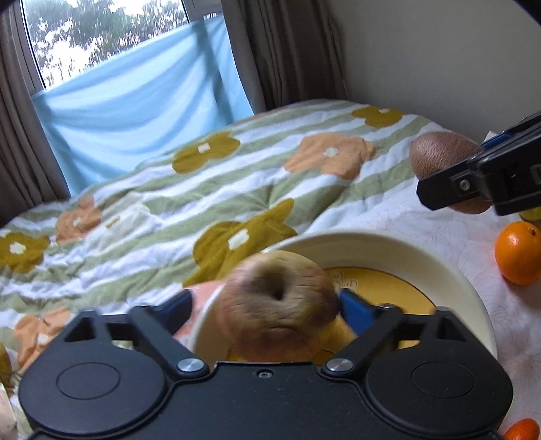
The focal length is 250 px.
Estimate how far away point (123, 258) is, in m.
0.587
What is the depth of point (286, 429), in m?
0.041
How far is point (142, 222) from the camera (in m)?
0.671
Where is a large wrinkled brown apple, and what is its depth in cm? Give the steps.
Pixel: (277, 301)
Edges: (224, 283), (321, 331)
Size in the image = √((321 - 224)² + (331 - 283)²) = 108 px
Real size ≈ 5.5 cm
Depth = focal length · real size / size in the image = 250 · 5.5 / 108 = 12.7 cm
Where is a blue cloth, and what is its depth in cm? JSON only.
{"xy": [173, 89], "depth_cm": 110.6}
